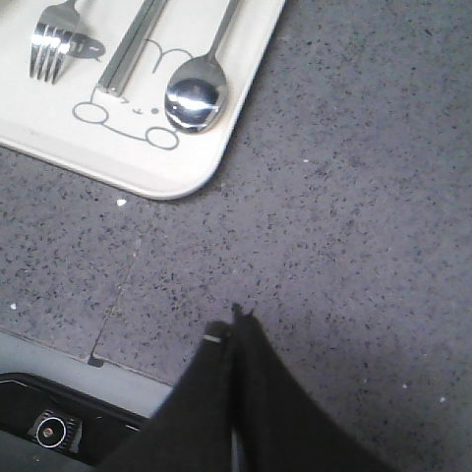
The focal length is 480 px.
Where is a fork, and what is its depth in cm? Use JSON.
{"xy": [57, 24], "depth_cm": 30.6}
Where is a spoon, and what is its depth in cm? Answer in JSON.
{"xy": [195, 98], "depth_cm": 29.8}
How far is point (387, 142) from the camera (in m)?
0.303
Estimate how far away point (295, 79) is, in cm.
31.5
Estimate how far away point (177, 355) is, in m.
0.255
